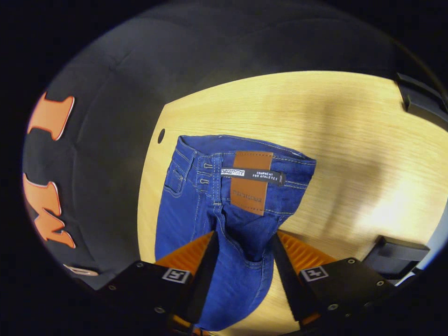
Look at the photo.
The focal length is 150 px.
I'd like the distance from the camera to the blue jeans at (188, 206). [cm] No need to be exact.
The blue jeans at (188, 206) sits about 24 centimetres away.

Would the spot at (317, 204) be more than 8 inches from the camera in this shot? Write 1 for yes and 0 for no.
0

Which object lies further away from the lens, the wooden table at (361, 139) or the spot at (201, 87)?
Probably the spot at (201, 87).

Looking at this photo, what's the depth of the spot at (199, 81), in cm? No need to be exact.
Roughly 57 centimetres.

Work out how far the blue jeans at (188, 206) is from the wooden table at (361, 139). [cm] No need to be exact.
Somewhere around 26 centimetres.

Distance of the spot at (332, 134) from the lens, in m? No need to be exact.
Approximately 0.12 metres.

